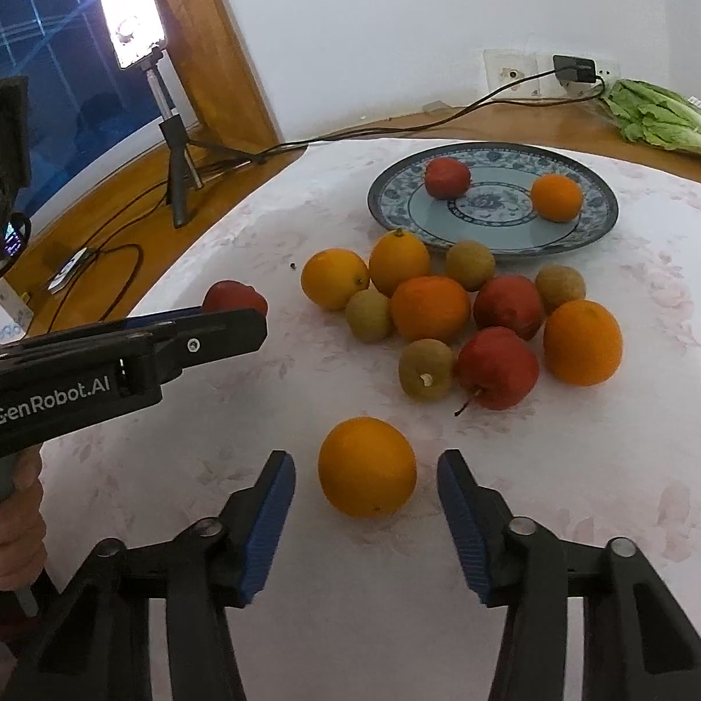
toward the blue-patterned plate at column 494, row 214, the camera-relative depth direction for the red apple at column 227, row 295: farther
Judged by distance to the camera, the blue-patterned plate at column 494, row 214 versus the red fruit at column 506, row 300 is farther.
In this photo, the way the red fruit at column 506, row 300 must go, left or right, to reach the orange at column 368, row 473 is left.
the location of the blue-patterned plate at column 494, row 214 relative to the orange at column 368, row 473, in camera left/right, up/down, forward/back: 83 millimetres to the right, 134 millimetres up and 104 millimetres forward
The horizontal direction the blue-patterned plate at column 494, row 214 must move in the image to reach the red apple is left.
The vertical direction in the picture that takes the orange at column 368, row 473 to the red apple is up.
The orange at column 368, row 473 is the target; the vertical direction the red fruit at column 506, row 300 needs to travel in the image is down.
